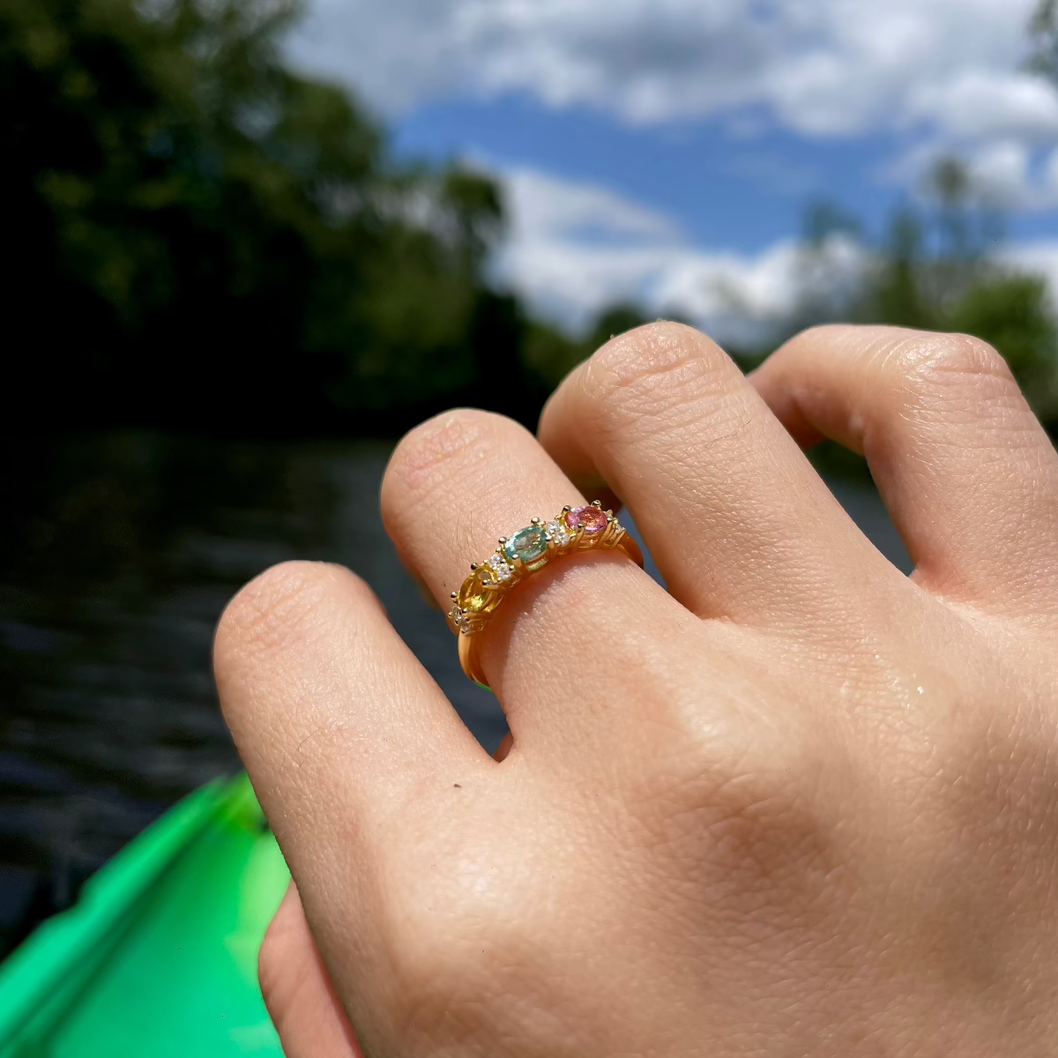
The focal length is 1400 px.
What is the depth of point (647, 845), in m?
0.113
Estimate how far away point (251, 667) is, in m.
0.133
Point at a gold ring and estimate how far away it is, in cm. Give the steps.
Position in the image: (527, 564)
Edge pixels: (453, 625), (612, 511)
Apparent size = sqrt((612 - 453)^2 + (625 - 511)^2) = 196 px
Real size: about 1.8 cm
Depth = focal length * real size / apparent size = 1400 * 1.8 / 196 = 12.9 cm
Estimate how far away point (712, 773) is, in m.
0.114
